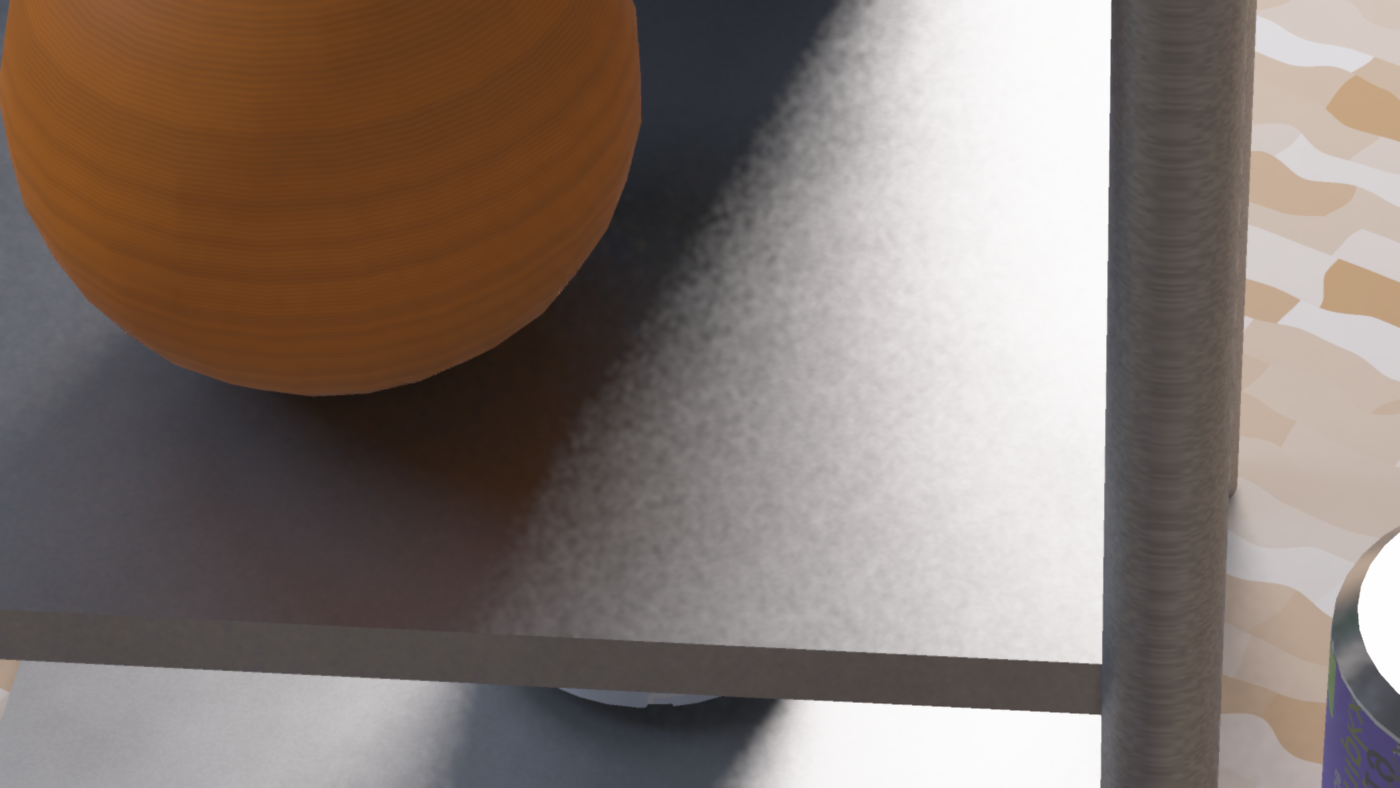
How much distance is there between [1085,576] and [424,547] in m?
0.08

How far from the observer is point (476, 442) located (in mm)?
579

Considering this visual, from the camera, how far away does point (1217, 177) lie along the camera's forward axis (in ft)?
1.59

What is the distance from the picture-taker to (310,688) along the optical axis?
879mm

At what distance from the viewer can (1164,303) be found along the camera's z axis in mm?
495

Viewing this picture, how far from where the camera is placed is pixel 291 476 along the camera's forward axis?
576 mm

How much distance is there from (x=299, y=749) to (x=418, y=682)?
2.8 cm

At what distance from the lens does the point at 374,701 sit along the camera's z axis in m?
0.88

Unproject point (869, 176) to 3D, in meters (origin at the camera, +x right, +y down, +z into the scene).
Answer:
(0.023, -0.030, 0.616)

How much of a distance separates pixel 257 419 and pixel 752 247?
0.07 metres

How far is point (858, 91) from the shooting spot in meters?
0.63

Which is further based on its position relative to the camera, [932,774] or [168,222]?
[932,774]

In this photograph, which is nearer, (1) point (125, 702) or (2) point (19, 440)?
(2) point (19, 440)

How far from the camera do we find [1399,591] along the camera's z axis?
0.72 m

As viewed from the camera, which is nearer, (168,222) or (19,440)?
(168,222)

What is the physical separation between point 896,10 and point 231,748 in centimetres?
28.2

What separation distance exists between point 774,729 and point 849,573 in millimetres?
309

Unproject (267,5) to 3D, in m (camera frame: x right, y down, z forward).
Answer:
(-0.052, -0.046, 0.536)

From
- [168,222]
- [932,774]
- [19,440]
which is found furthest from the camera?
[932,774]

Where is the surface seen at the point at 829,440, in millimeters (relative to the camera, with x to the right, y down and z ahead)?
(17, 6, 576)

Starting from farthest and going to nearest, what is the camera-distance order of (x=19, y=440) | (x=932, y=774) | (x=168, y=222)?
(x=932, y=774) → (x=19, y=440) → (x=168, y=222)

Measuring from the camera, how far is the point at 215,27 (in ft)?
1.76

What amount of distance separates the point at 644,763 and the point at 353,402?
0.28m
